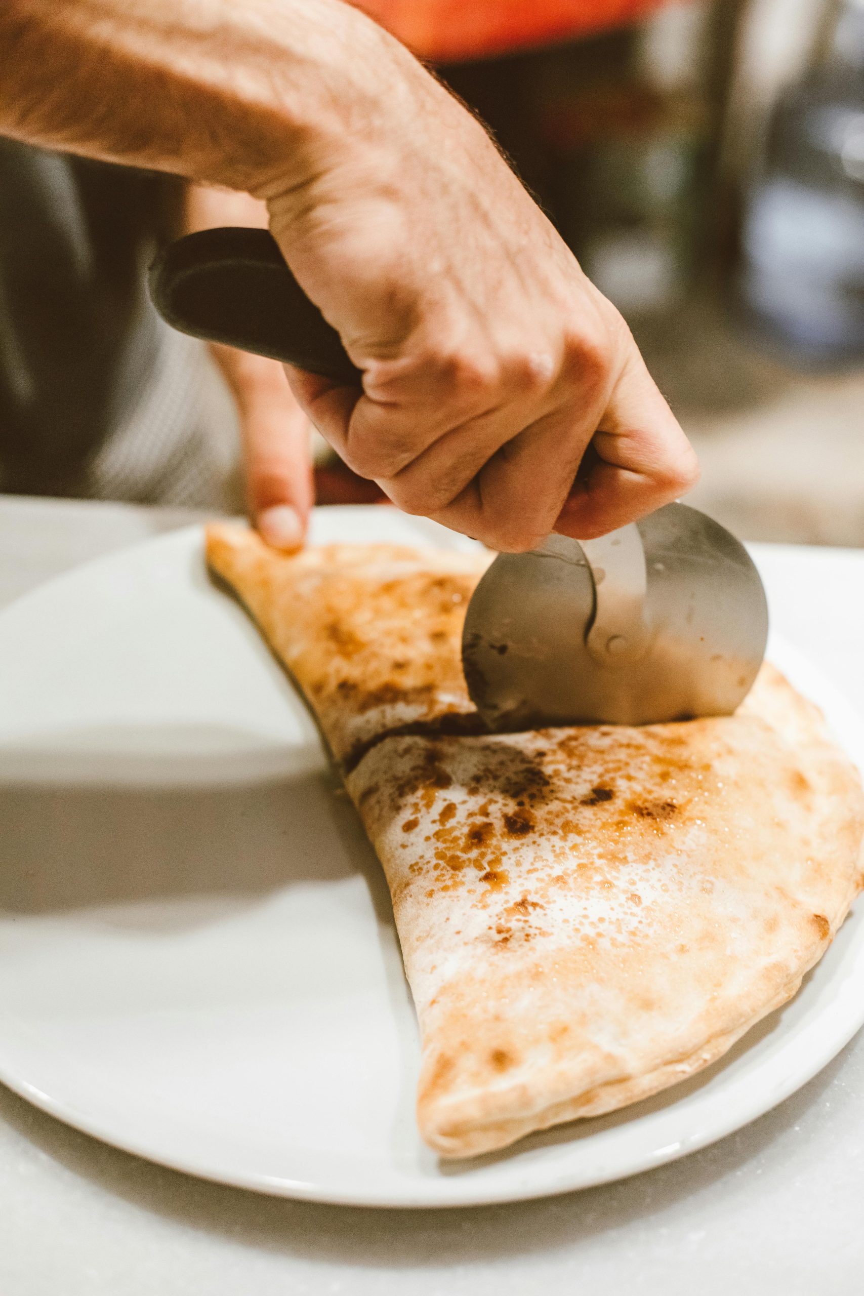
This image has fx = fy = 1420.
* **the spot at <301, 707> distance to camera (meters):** 0.475
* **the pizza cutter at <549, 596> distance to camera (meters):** 0.408
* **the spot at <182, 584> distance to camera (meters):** 0.527
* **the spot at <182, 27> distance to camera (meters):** 0.290
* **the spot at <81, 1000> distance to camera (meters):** 0.358
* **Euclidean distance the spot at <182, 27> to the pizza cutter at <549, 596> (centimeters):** 18.3
